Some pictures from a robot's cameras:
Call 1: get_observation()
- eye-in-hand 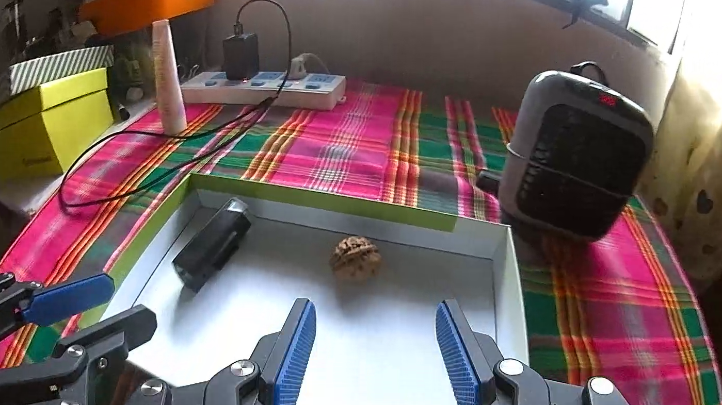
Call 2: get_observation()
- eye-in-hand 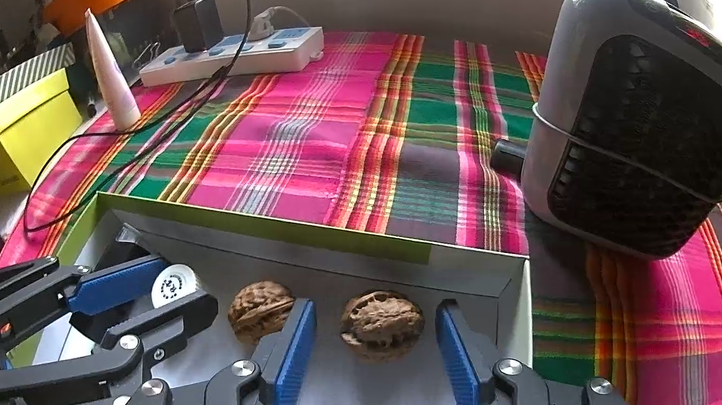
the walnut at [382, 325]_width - 1.2 inches
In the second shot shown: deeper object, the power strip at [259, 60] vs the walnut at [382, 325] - The power strip
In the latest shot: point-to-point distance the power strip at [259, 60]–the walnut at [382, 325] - 11.3 inches
